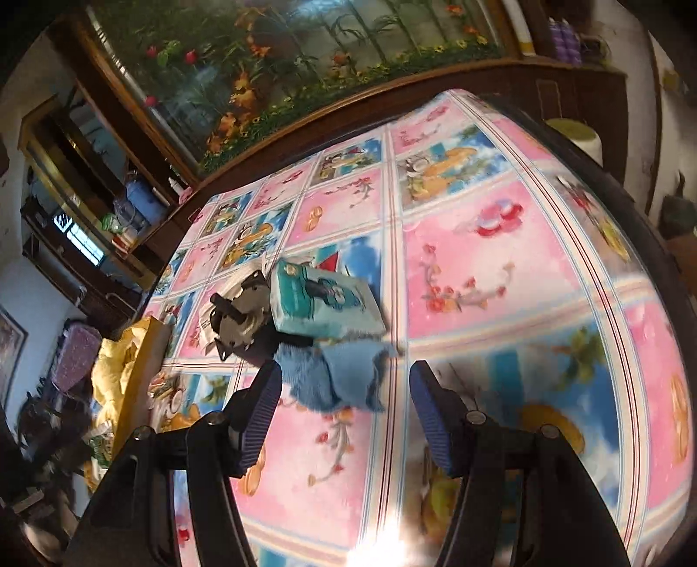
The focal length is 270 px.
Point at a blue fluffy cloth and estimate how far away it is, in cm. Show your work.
Position in the image: (335, 379)
Opposite edges: (335, 344), (337, 411)
Apparent span = sqrt((337 - 335)^2 + (411 - 344)^2) = 67 px
Physical span ≈ 4.5 cm
Depth = focal length * physical span / apparent span = 270 * 4.5 / 67 = 18.1 cm
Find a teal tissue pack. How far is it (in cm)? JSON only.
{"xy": [322, 301], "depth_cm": 17.0}
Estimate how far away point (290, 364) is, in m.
0.174
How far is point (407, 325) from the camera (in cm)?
19.0
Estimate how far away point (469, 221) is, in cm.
20.9
